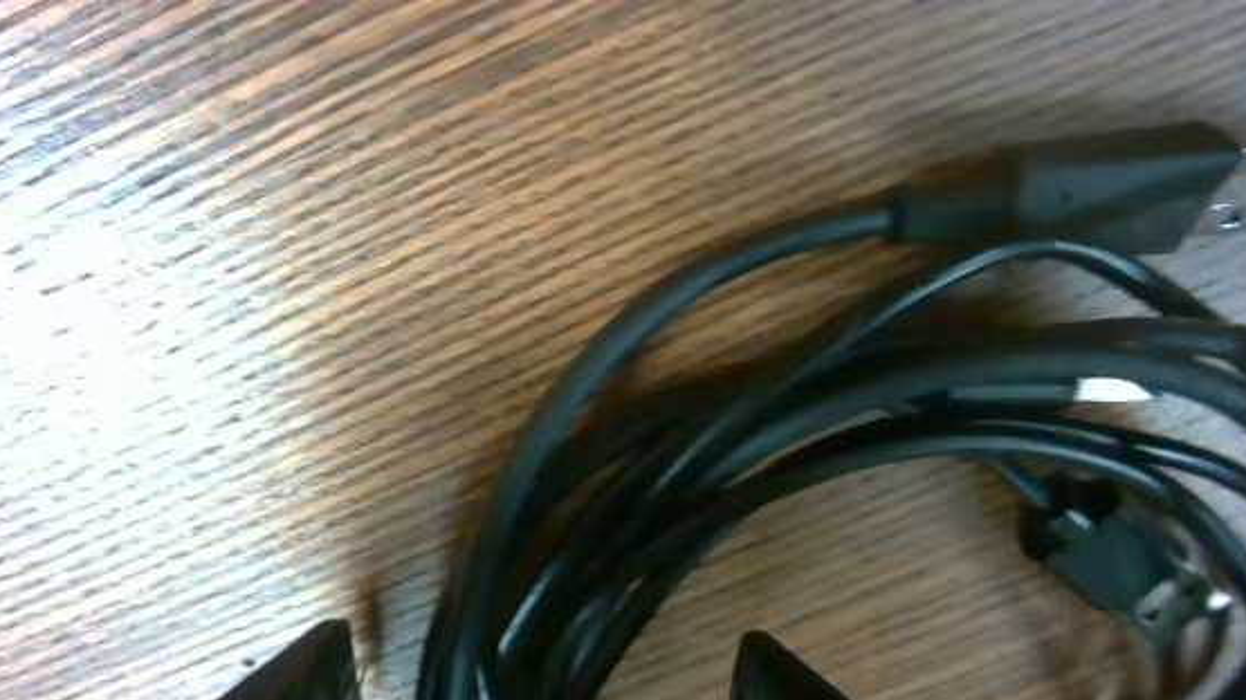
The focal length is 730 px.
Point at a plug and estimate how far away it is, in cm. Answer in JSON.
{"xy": [1132, 189], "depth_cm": 8.4}
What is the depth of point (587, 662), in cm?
9.3
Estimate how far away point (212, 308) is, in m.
0.086
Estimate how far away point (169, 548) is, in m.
0.096
